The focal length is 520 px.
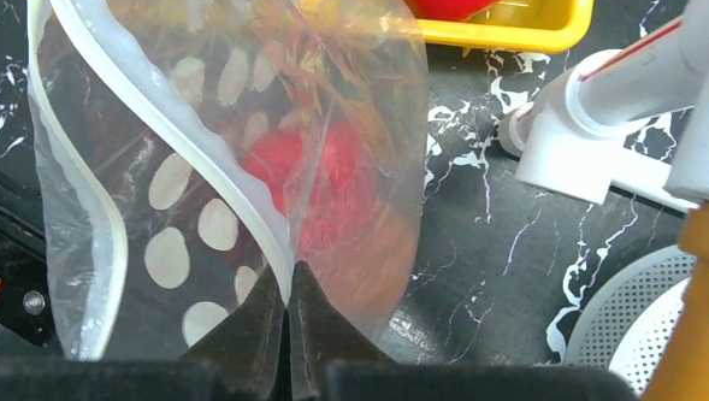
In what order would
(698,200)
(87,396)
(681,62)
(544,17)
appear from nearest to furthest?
(87,396) → (698,200) → (681,62) → (544,17)

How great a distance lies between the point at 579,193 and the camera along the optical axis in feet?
0.76

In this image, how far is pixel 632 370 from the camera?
0.32m

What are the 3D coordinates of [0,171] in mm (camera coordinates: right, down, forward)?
(-303, -25, 413)

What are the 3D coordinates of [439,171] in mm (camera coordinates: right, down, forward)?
(61, -21, 391)

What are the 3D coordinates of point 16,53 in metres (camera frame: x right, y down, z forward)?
(-0.284, -0.124, 0.407)

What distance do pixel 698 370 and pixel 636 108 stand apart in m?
0.10

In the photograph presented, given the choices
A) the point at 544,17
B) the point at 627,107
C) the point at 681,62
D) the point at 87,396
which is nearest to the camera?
the point at 87,396

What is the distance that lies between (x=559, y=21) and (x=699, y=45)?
0.24 meters

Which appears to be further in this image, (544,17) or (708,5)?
(544,17)

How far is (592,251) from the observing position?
387 mm

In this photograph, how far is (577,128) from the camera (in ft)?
0.72

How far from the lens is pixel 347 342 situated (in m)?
0.09

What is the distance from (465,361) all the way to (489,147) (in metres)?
0.16

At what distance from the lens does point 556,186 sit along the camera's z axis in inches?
9.13

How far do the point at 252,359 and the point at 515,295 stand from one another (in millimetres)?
342

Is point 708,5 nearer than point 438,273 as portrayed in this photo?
Yes

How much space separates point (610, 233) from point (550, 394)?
0.39m

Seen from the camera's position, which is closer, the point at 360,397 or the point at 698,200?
the point at 360,397

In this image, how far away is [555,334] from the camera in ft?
1.28

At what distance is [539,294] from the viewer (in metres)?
0.39

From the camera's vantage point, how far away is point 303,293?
0.368ft

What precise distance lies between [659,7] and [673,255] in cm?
16.9
